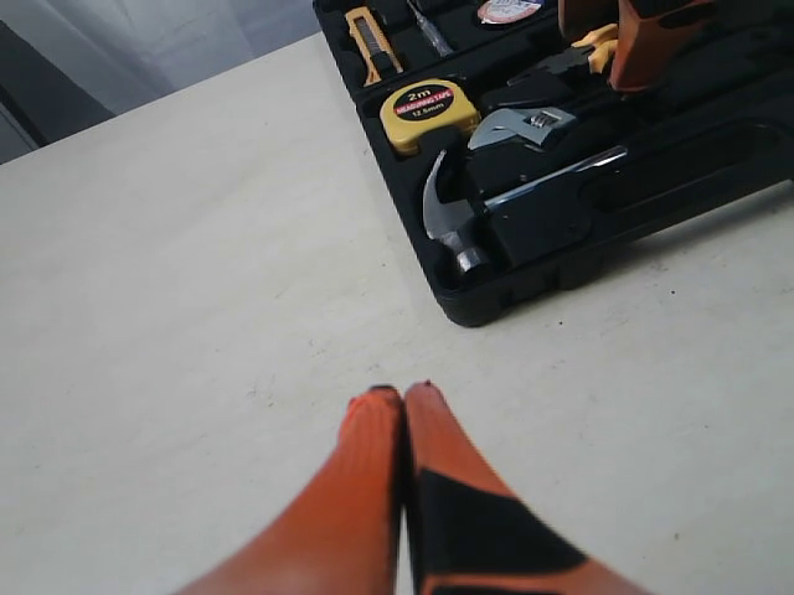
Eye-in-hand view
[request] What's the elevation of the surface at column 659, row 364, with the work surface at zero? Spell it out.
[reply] Zero inches
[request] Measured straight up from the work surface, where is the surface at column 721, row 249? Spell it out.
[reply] Zero inches
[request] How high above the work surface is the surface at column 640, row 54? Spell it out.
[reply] Three inches
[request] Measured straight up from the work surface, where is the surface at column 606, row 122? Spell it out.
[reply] One inch
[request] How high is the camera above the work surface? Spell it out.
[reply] Ten inches
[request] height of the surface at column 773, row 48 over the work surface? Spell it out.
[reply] One inch
